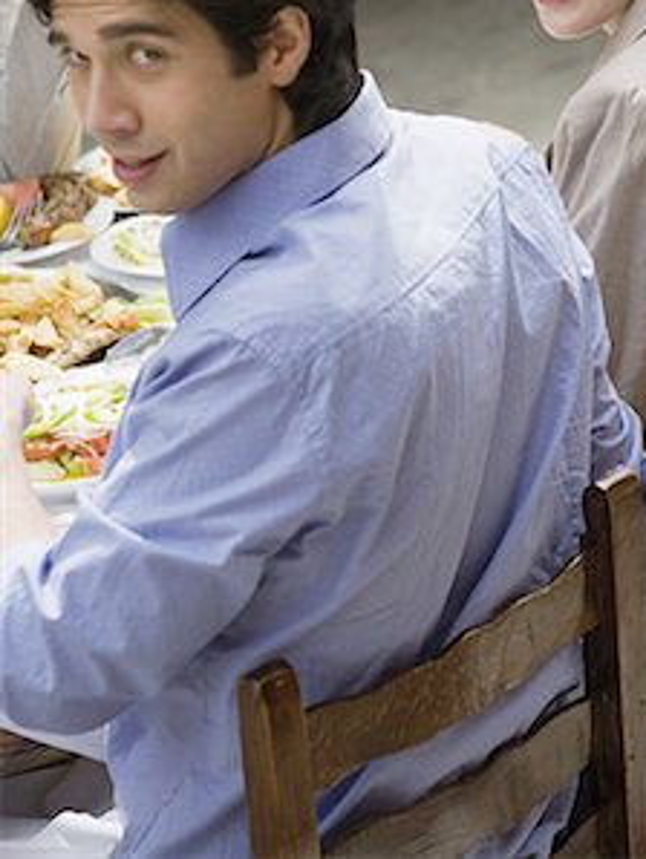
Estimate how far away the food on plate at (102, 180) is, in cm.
385.6
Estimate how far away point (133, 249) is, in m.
3.608
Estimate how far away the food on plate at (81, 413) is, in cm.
313.2
